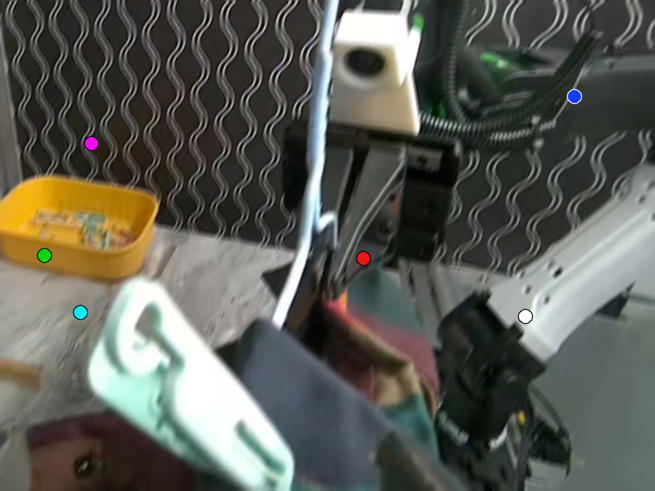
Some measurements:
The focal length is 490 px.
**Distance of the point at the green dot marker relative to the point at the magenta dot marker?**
23.7 centimeters

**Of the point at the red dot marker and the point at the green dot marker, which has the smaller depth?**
the point at the red dot marker

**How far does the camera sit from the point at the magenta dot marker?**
79.7 centimeters

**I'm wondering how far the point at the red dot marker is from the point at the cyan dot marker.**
50.2 centimeters

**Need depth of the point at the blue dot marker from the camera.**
37.2 centimeters

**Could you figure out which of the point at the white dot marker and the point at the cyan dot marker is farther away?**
the point at the cyan dot marker

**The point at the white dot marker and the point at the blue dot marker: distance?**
22.6 centimeters

